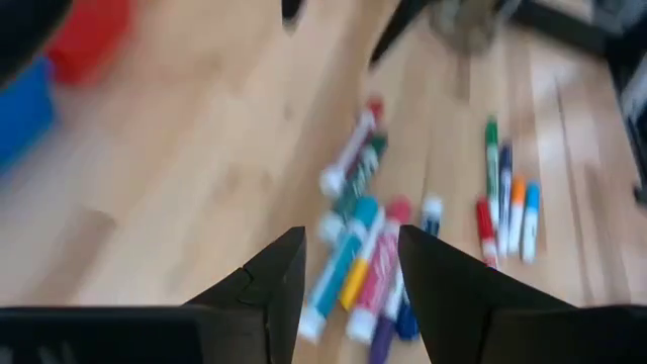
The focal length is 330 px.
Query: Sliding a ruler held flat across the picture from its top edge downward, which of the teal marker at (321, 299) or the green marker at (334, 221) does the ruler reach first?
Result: the green marker
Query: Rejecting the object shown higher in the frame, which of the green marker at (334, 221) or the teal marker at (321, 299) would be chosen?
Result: the teal marker
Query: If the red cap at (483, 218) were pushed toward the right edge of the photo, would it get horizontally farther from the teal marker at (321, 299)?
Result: yes
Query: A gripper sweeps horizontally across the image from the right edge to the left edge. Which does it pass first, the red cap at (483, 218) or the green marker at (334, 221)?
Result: the red cap
